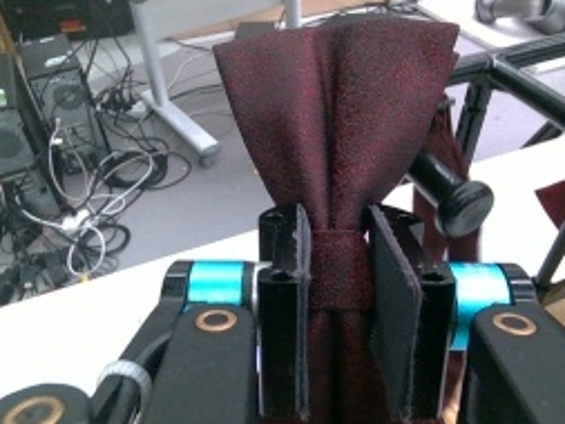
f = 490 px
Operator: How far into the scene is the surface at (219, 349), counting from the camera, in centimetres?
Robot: 6.2 centimetres
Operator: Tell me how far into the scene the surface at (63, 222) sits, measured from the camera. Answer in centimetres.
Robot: 137.1 centimetres
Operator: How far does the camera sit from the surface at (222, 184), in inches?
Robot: 59.1 inches
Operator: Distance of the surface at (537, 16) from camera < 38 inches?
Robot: no
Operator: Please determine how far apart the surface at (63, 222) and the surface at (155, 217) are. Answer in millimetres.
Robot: 252 millimetres
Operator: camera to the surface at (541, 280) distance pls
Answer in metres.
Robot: 0.275 metres
